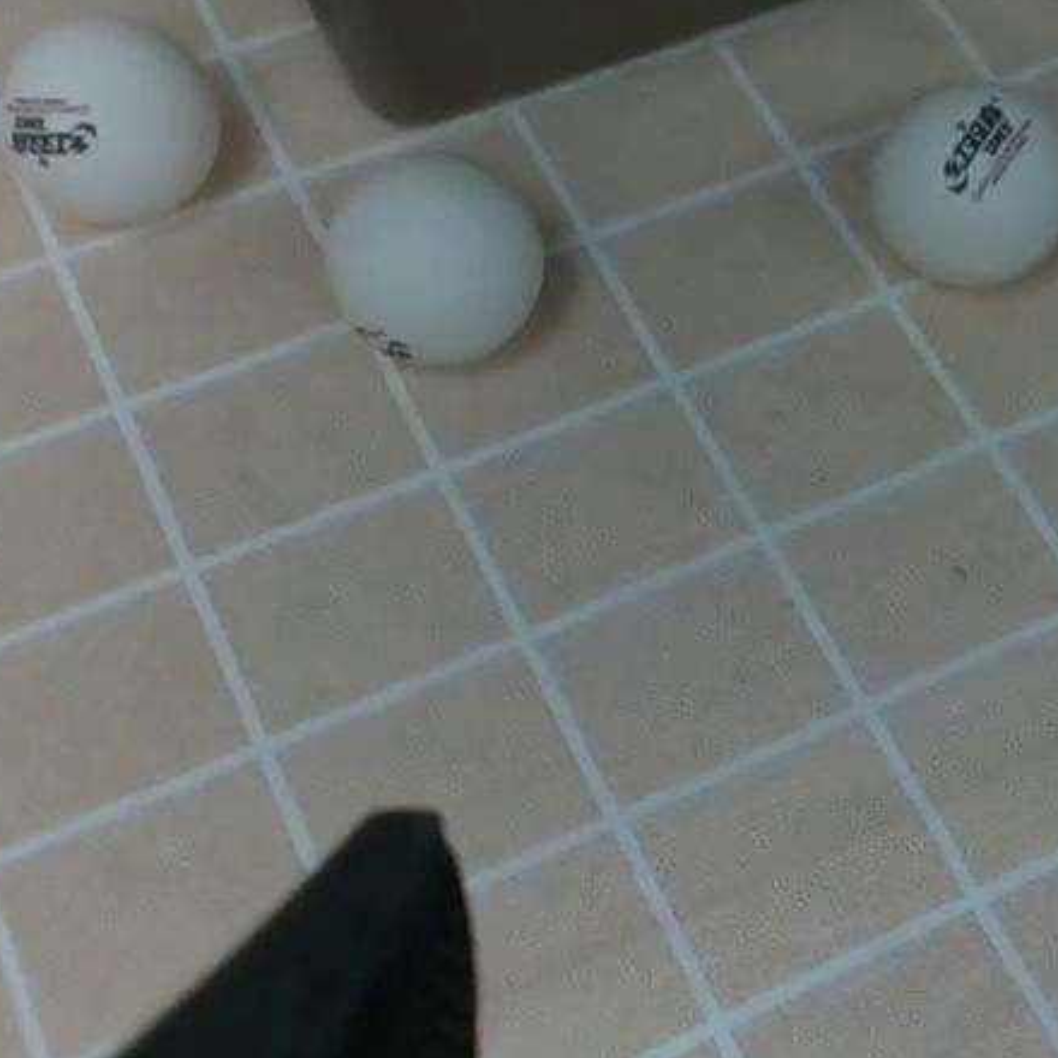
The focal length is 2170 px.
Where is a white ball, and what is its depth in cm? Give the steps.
Position in the image: (431, 227)
Edge pixels: (357, 183), (510, 336)
Span in pixels = √((510 - 357)² + (336 - 183)²) = 216 px
Real span ≈ 3.9 cm
Depth = focal length · real span / span in pixels = 2170 · 3.9 / 216 = 39.2 cm
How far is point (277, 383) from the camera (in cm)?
41.4
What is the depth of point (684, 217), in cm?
44.1
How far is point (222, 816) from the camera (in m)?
0.36
